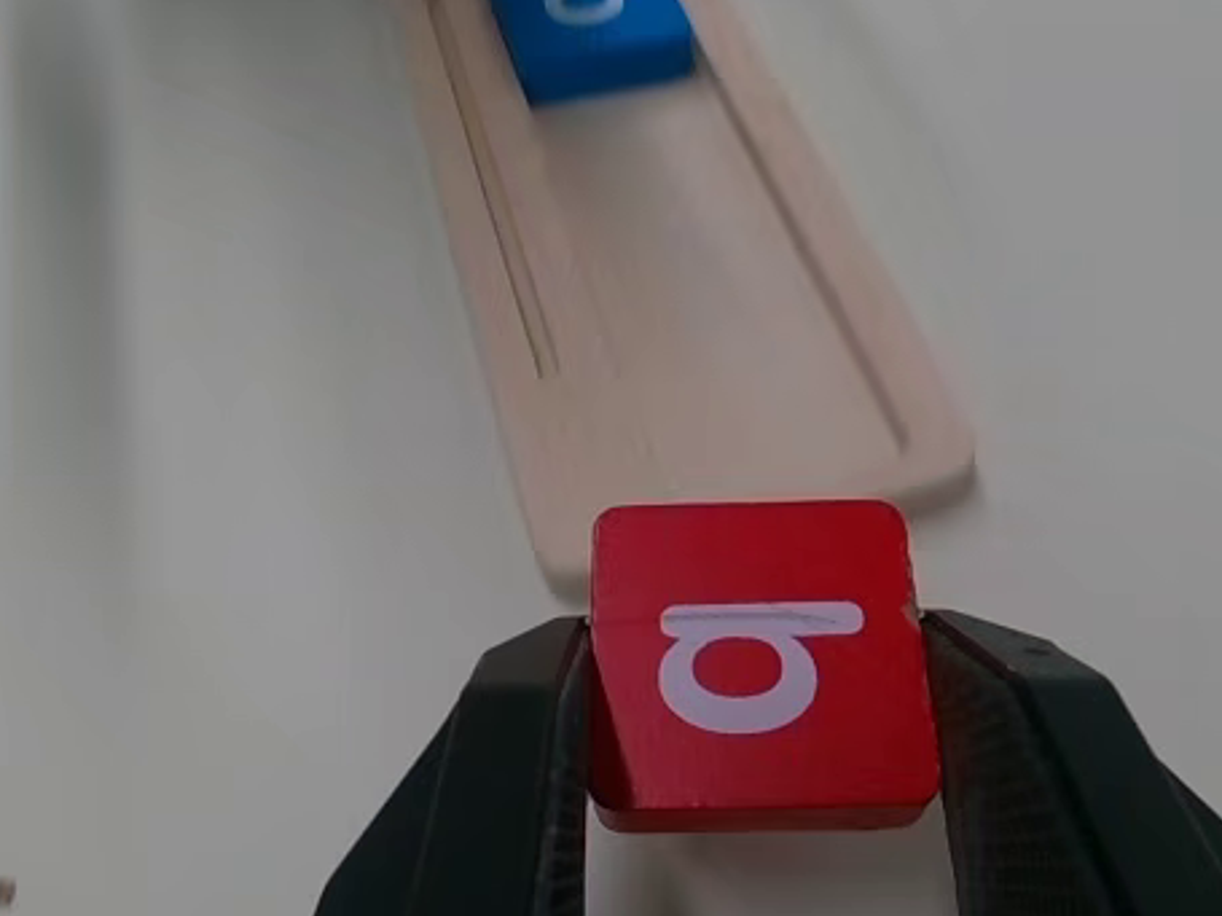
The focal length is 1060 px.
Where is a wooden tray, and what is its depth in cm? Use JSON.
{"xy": [696, 334], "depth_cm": 15.6}
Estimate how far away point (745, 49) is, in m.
0.18
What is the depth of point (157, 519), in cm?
14.5
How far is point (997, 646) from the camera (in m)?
0.09
